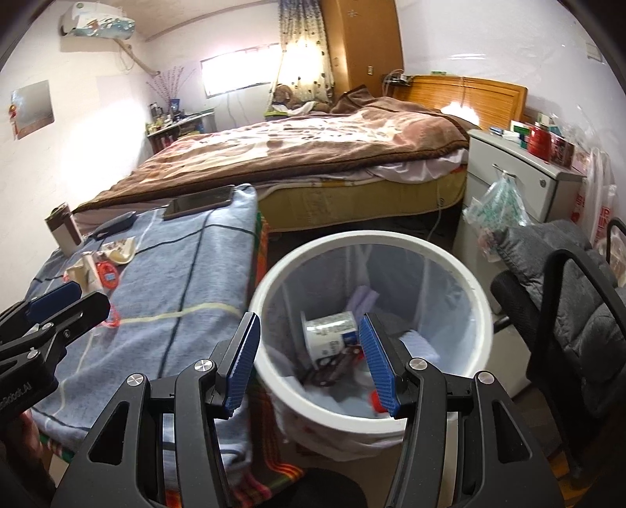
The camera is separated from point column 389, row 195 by 787 millimetres.
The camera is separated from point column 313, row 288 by 312 millimetres.
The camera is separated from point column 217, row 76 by 2058 millimetres.
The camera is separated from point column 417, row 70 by 1370 millimetres.
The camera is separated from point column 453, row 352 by 209 millimetres.
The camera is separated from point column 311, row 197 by 787 millimetres.
